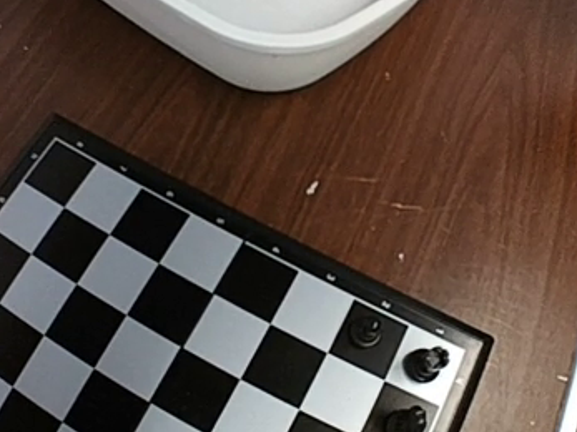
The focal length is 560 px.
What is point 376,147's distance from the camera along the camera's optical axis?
337 millimetres

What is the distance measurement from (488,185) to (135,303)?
0.218 meters

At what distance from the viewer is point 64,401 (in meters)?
0.248

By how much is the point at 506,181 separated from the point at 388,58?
0.378 feet

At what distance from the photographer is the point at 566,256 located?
0.317 m

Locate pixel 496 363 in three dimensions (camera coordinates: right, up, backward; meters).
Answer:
(0.114, -0.082, -0.288)

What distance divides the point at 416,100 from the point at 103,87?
203 mm

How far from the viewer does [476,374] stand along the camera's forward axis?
0.882 ft

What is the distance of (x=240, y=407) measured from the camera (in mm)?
254

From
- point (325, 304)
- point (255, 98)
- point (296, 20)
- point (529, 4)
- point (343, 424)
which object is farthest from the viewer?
point (529, 4)

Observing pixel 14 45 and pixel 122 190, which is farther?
pixel 14 45

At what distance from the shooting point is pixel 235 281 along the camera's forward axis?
0.280 meters

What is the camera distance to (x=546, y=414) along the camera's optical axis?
277 millimetres

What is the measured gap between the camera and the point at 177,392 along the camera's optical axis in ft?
0.836

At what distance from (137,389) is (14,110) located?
0.197m

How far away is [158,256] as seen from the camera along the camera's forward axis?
28.2 centimetres

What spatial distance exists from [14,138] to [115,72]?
0.258ft

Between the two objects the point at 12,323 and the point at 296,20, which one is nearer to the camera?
the point at 12,323

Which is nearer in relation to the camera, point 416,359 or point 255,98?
point 416,359

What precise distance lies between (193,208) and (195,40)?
94 mm

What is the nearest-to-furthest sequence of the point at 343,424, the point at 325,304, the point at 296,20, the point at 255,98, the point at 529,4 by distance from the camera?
the point at 343,424 < the point at 325,304 < the point at 255,98 < the point at 296,20 < the point at 529,4

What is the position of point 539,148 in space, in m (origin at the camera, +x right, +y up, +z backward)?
(0.168, 0.044, -0.347)

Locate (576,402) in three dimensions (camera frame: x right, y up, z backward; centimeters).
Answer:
(16.3, -10.9, -28.0)
